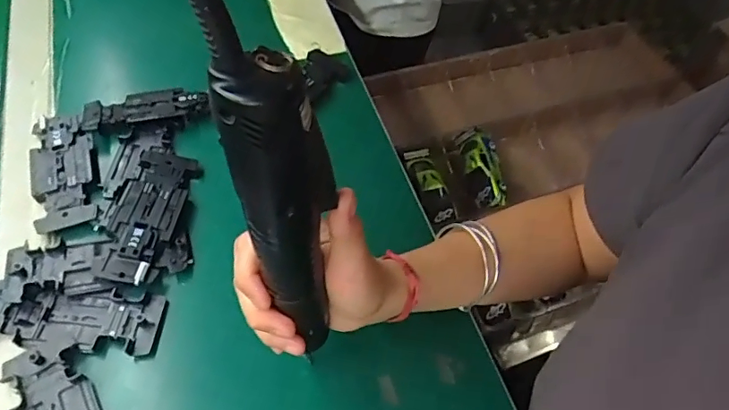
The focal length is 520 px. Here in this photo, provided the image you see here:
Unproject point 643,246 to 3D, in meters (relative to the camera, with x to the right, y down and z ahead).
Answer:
(0.153, 0.023, 0.285)

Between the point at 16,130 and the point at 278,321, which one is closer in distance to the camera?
the point at 278,321

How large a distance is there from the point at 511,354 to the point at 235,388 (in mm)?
392

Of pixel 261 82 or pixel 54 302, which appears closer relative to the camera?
pixel 261 82

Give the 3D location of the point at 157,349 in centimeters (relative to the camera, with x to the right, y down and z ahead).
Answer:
(-14.9, 10.4, 37.2)

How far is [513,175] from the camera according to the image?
753mm

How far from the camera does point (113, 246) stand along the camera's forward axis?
1.290 ft

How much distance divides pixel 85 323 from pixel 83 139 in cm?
17.4

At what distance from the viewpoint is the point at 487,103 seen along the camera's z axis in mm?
868

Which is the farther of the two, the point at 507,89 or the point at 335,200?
the point at 507,89

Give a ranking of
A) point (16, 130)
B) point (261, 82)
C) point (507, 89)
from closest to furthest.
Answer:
point (261, 82) → point (16, 130) → point (507, 89)

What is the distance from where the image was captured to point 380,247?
65.3 cm

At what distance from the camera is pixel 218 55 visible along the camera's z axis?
7.42 inches

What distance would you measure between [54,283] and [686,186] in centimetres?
41.3

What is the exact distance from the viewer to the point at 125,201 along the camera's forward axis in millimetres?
417

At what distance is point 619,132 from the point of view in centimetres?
35.7

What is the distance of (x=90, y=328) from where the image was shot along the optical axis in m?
0.369

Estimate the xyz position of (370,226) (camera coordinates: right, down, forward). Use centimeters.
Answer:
(0.7, 2.6, 63.8)

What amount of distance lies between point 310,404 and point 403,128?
483 mm

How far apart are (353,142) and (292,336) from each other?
1.023 feet

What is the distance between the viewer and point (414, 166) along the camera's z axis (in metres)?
0.743

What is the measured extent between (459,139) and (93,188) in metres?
0.514

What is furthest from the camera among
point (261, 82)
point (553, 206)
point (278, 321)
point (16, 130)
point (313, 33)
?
point (313, 33)
